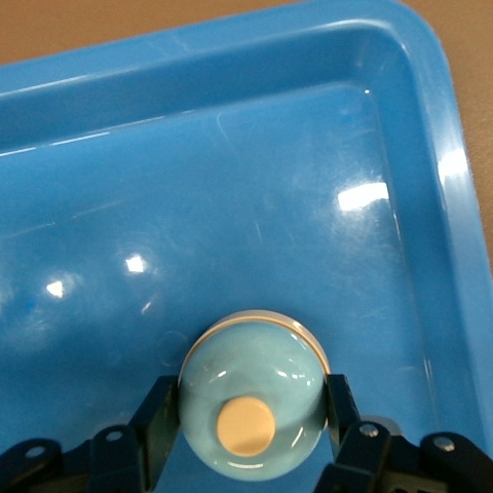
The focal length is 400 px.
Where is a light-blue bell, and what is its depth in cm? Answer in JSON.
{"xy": [253, 407], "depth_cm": 13.2}
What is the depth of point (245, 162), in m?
0.19
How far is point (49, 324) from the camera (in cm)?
19.0
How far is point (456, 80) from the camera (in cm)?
18.7
